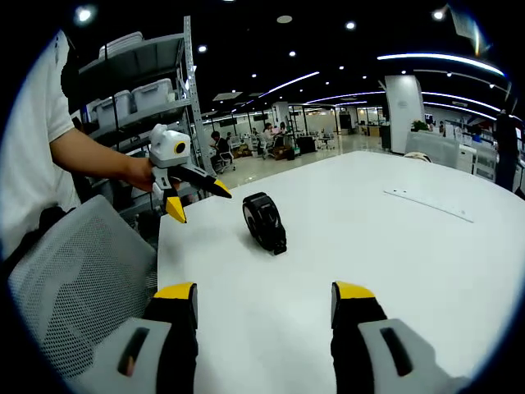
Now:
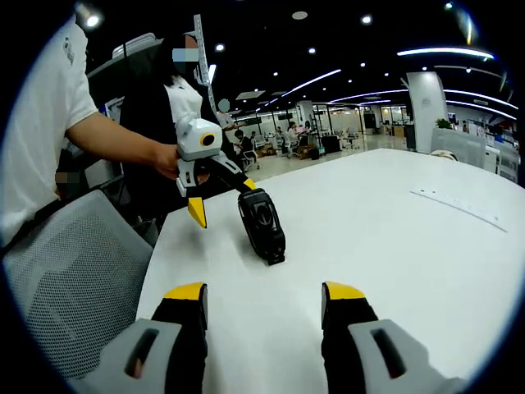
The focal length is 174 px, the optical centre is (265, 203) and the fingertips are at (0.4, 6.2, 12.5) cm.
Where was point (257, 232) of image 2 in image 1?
[264, 229]
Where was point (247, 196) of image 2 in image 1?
[253, 199]
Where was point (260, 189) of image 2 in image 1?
[262, 193]
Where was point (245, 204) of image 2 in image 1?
[252, 206]
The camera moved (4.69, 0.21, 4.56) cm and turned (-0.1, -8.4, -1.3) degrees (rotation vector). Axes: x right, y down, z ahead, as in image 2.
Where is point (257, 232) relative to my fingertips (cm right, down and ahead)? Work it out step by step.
In image 1: (264, 229)
Lens distortion: small
Without the rotation = (264, 229) rotated by (0.1, 8.4, 1.3) degrees = (289, 229)
Disparity in x = 289 - 257 = 32 px
Pixels from centre = 289 - 265 = 24 px
Depth = (focal length * move right - pixels from centre * move ahead) / disparity = (174 * 4.69 - 24 * 4.56) / 32 = (816.06 - 109.44) / 32 = 706.62 / 32 = 22.1 cm
Right of the camera = (x - centre x) * depth / focal length = (257 - 265) * 22.1 / 174 = -1.0 cm
Down from the camera = (y - centre y) * depth / focal length = (232 - 203) * 22.1 / 174 = 3.7 cm
Offset = (right, down, depth) - fingertips = (-1.0, 3.7, 22.1) - (0.4, 6.2, 12.5) = (-1.4, -2.5, 9.6) cm
Between the fingers? no
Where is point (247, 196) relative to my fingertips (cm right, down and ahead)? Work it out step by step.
In image 1: (253, 199)
Lens distortion: small
Without the rotation = (253, 199) rotated by (0.1, 8.4, 1.3) degrees = (279, 199)
Disparity in x = 279 - 247 = 32 px
Pixels from centre = 279 - 265 = 14 px
Depth = (focal length * move right - pixels from centre * move ahead) / disparity = (174 * 4.69 - 14 * 4.56) / 32 = (816.06 - 63.84) / 32 = 752.22 / 32 = 23.5 cm
Right of the camera = (x - centre x) * depth / focal length = (247 - 265) * 23.5 / 174 = -2.4 cm
Down from the camera = (y - centre y) * depth / focal length = (196 - 203) * 23.5 / 174 = -0.9 cm
Offset = (right, down, depth) - fingertips = (-2.4, -0.9, 23.5) - (0.4, 6.2, 12.5) = (-2.8, -7.1, 11.0) cm
Between the fingers? no
